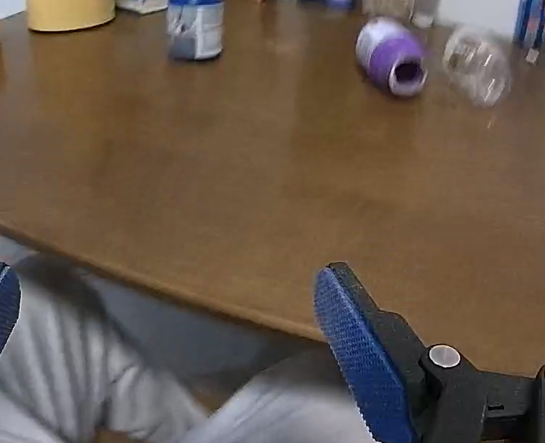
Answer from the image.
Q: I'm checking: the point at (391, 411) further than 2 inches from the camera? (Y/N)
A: Y
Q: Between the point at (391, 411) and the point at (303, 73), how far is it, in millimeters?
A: About 442 millimeters apart.
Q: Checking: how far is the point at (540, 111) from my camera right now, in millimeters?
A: Maybe 470 millimeters.
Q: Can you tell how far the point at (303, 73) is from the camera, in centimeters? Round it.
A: Somewhere near 47 centimeters.
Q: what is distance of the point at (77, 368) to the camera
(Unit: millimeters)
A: It's 396 millimeters away.
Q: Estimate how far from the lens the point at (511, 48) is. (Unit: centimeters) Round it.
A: 69 centimeters, roughly.
